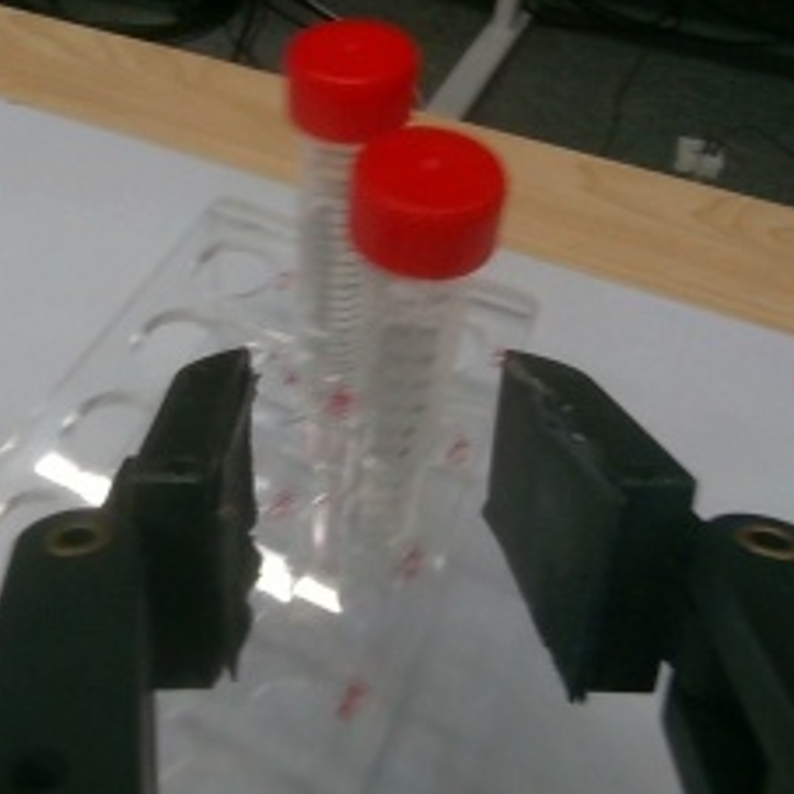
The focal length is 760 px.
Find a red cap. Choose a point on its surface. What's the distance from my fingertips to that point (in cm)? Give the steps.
Where the fingertips would meet: at (359, 432), depth ≈ 11.2 cm
Red cap: at (348, 57), depth ≈ 11.6 cm
Forward = object depth - fingertip depth = 11.6 - 11.2 = 0.4 cm
Right of the fingertips ≈ -0.1 cm
Down from the fingertips ≈ -5.7 cm
Straight-line distance = √(forward² + right² + down²) = √(0.4² + (-0.1)² + (-5.7)²) = 5.7 cm
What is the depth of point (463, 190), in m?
0.10
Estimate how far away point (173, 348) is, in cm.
15.6
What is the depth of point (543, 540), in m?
0.09
